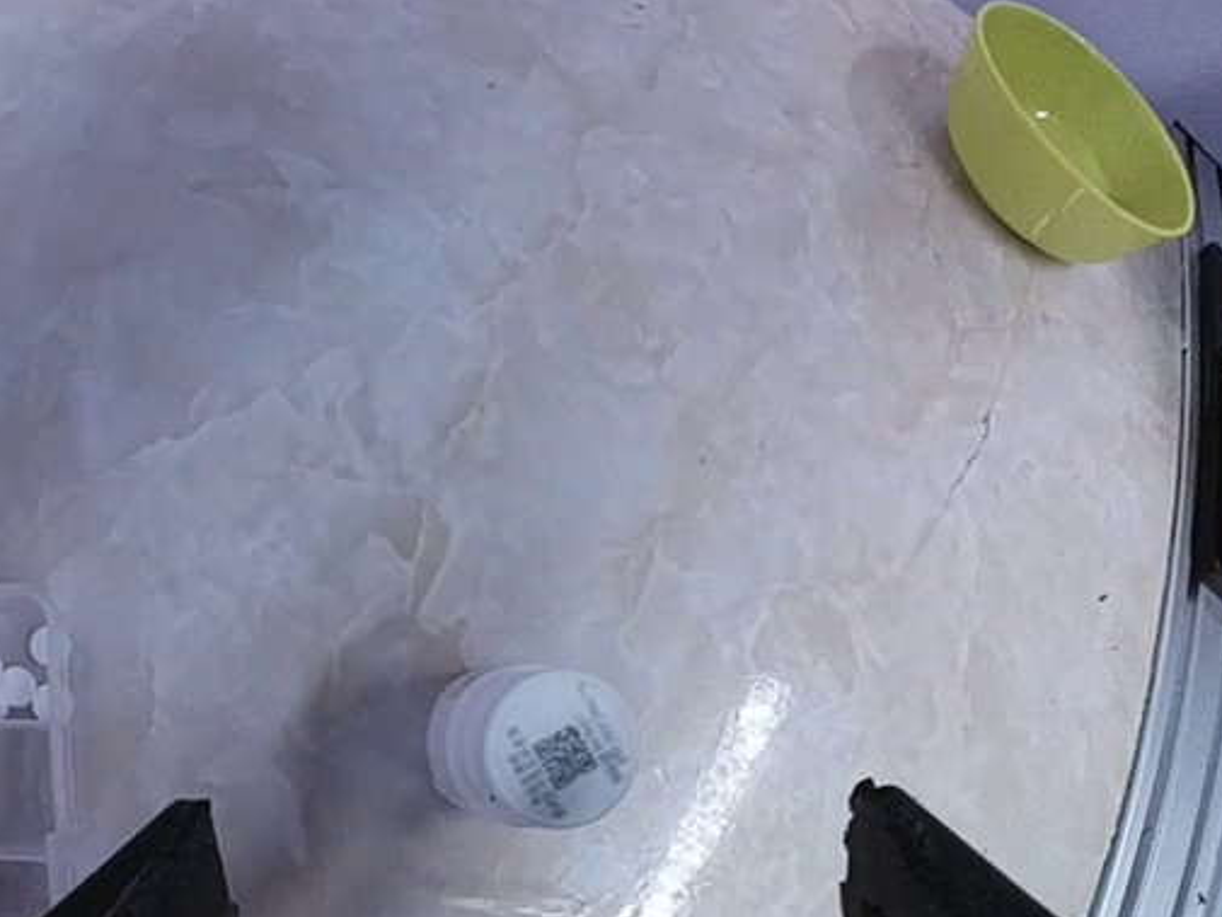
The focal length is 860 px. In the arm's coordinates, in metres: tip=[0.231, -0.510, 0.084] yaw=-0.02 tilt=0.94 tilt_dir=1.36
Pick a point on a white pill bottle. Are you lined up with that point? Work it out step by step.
White pill bottle: at (531, 746)
Spot straight below the gripper: (443, 834)
Error right in the image ≈ 0.006 m
Error up in the image ≈ 0.014 m
Image right, in the arm's axes = (cos(yaw), sin(yaw)) = (cos(-0.02), sin(-0.02)) = (1.000, -0.020)
Image up, in the arm's axes = (-sin(yaw), cos(yaw)) = (0.020, 1.000)
Move = error right × image right + error up × image up = 0.006 × (1.000, -0.020) + 0.014 × (0.020, 1.000) = (0.006, 0.014) m
Target = tip + move = (0.231, -0.510) + (0.006, 0.014) = (0.237, -0.496) m
Length of the move = √(0.006² + 0.014²) = 0.015 m
Lined up (within 0.02 m)? 0.015 < 0.02, so yes
